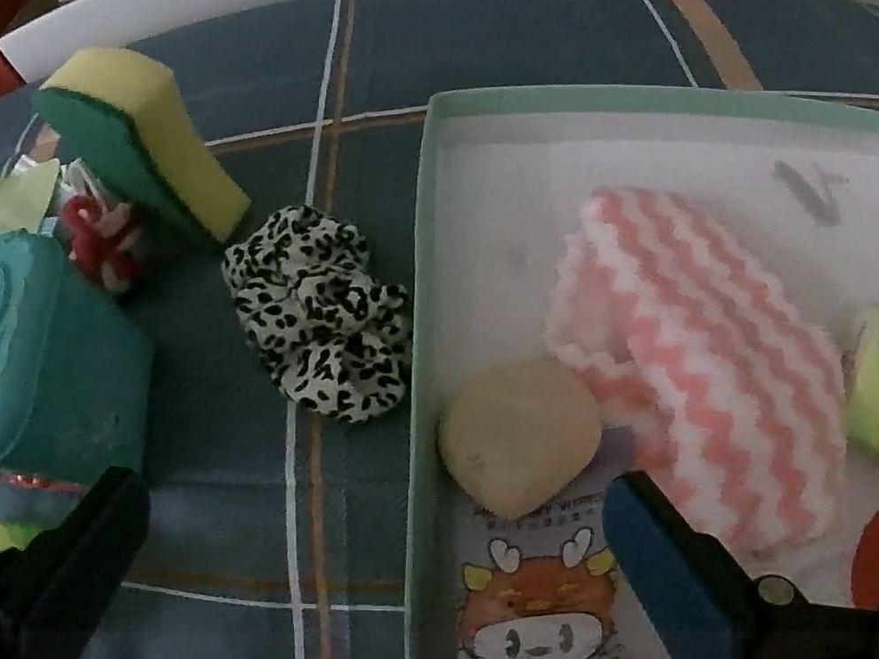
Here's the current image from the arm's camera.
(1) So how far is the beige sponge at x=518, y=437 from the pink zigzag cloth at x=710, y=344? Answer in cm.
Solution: 6.4 cm.
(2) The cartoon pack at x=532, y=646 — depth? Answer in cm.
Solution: 11.4 cm.
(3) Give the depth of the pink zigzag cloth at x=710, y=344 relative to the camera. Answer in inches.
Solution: 5.5 in.
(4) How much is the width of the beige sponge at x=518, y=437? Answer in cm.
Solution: 5.0 cm.
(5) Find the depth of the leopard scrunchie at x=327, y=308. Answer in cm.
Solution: 17.3 cm.
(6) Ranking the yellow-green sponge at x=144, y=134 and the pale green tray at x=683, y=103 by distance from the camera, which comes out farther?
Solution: The pale green tray.
